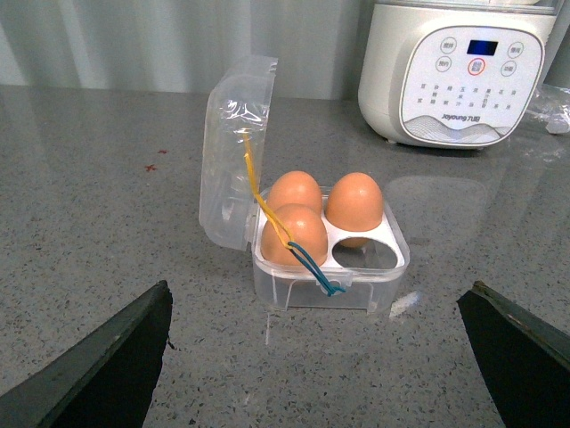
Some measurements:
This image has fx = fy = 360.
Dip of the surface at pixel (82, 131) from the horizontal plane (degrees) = 0°
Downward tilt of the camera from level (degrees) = 32°
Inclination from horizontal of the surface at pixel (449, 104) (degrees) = 90°
